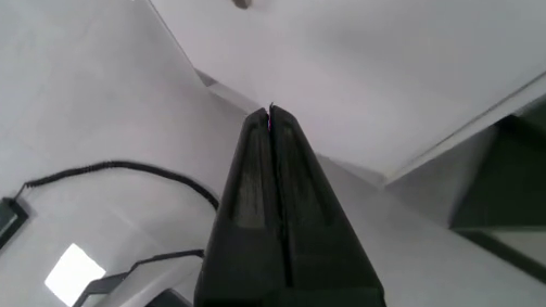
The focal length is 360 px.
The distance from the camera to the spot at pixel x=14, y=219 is 40.2in.
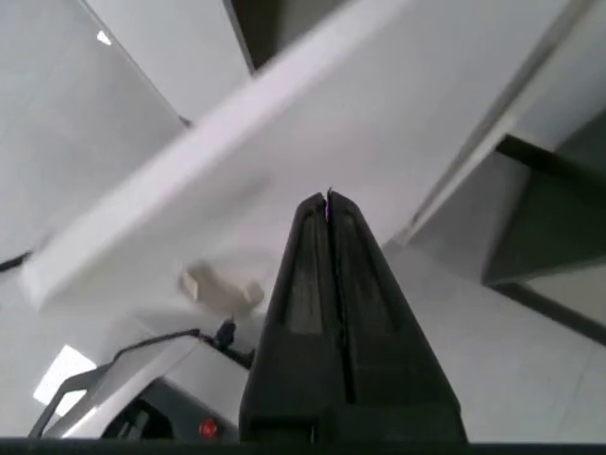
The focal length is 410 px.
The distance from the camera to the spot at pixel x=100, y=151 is 41.6in.
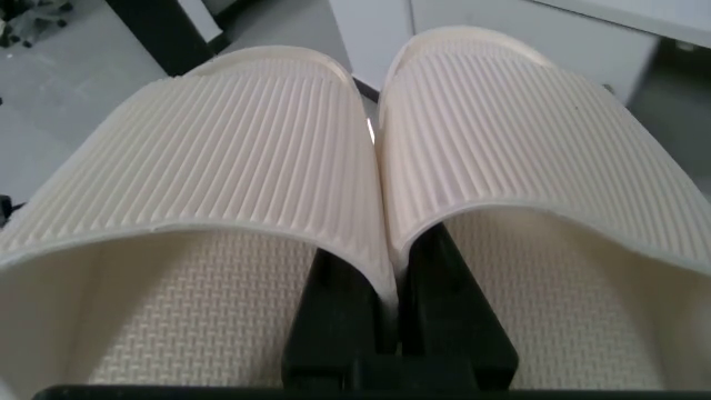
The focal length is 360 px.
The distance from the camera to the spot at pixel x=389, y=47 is 39.2in.
